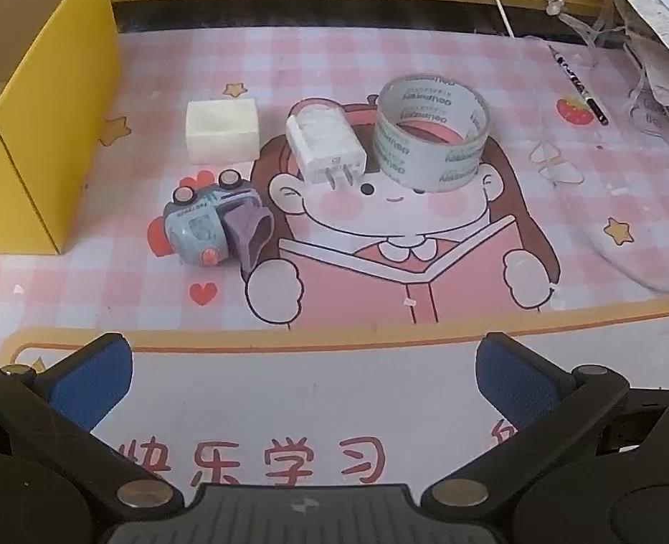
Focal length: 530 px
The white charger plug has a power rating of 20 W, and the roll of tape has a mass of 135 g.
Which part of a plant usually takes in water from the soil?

The roots

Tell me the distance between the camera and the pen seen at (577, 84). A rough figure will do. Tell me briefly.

Roughly 461 mm from the viewpoint.

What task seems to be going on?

Picking up small items from a table

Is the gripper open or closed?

The gripper is open.

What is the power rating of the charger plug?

20 W

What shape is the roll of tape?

A hollow ring

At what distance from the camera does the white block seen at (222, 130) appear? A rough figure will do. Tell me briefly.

About 357 mm from the camera.

